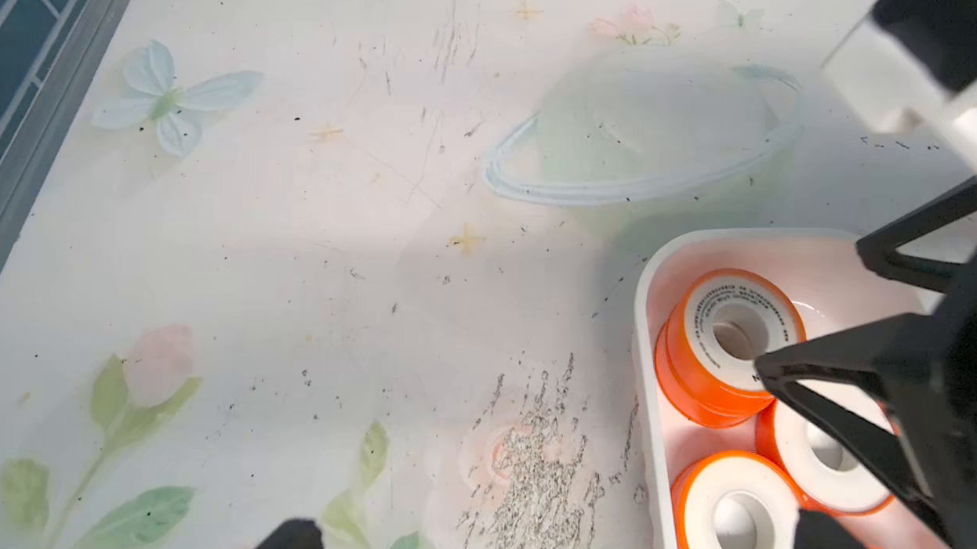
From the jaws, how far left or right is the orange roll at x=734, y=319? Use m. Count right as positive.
+0.105

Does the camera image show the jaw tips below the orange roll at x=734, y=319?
Yep

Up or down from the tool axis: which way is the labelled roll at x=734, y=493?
down

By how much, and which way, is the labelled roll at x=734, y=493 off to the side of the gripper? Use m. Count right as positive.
+0.095

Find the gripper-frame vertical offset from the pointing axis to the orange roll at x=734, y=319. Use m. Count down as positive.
+0.097

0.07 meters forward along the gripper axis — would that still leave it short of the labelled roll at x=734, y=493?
Yep

